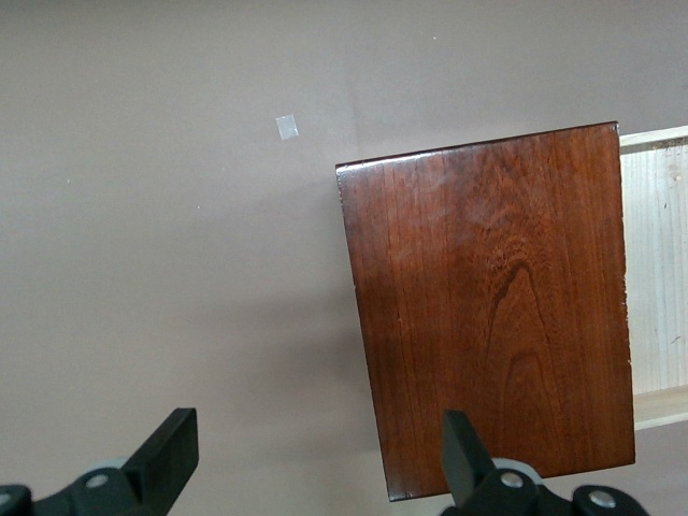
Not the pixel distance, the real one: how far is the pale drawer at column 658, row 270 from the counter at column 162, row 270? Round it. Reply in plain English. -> The distance separating the pale drawer at column 658, row 270 and the counter at column 162, row 270 is roughly 25 inches.
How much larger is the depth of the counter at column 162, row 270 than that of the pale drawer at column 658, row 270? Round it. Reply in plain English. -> Behind the pale drawer at column 658, row 270, at a greater camera distance, sits the counter at column 162, row 270, by 4 inches.
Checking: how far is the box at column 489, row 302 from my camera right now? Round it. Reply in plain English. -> Seen from the camera, the box at column 489, row 302 lies at a depth of 15 inches.
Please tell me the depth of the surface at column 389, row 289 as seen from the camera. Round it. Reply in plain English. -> The surface at column 389, row 289 appears at a camera distance of 15 inches.
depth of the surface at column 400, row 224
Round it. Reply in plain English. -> In this image, the depth of the surface at column 400, row 224 is roughly 15 inches.
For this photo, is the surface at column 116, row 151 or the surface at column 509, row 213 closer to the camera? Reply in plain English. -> In the comparison between the surface at column 116, row 151 and the surface at column 509, row 213, the closer to the camera is the surface at column 509, row 213.
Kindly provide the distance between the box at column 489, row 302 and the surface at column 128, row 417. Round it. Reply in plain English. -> The real-world distance between the box at column 489, row 302 and the surface at column 128, row 417 is approximately 22 inches.
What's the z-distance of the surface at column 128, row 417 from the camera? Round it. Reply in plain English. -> Relative to the camera, the surface at column 128, row 417 sits at a depth of 25 inches.
